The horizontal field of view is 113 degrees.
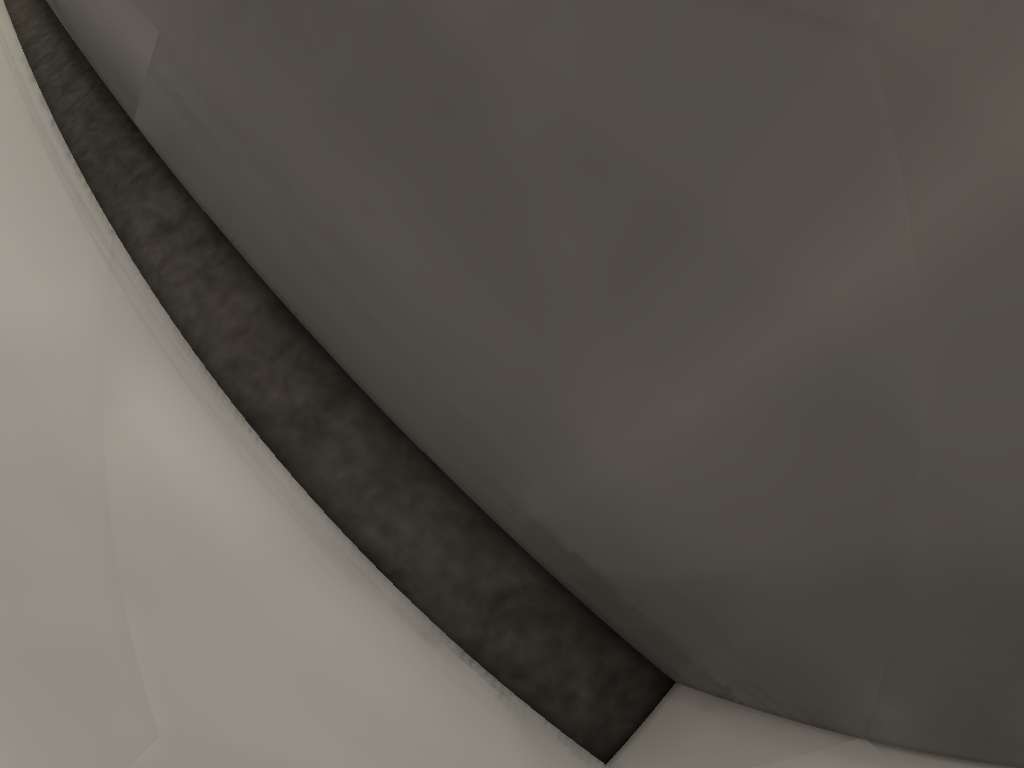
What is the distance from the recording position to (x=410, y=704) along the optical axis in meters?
0.16

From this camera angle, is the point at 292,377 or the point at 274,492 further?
the point at 292,377

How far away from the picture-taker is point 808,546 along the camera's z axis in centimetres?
19.2

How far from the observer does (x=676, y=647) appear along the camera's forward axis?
47.3 centimetres

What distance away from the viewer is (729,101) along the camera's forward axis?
0.325 ft

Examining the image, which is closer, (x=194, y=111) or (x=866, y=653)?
(x=866, y=653)

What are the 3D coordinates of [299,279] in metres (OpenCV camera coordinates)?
(-0.233, -0.114, 0.531)

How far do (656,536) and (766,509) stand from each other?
11.6 cm

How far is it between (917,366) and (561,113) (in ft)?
0.39

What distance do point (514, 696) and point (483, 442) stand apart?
13.89 inches

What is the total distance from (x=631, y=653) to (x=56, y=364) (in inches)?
27.69

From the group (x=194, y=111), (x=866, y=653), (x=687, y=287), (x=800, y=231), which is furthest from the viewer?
(x=194, y=111)

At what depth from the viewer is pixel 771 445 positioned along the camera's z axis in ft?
0.56

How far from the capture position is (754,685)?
1.256ft

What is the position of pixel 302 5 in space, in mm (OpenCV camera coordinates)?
(-93, -169, 176)

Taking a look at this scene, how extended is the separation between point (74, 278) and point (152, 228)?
0.71 meters

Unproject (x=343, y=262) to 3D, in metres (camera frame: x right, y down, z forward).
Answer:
(-0.129, -0.093, 0.377)

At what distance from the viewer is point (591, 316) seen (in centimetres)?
20.0

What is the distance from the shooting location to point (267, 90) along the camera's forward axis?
0.26 meters

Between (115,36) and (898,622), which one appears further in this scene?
(115,36)

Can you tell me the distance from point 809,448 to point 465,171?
0.531ft

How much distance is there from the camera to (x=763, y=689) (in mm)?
373

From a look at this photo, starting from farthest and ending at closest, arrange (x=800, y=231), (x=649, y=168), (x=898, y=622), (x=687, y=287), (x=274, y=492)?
1. (x=274, y=492)
2. (x=898, y=622)
3. (x=687, y=287)
4. (x=649, y=168)
5. (x=800, y=231)
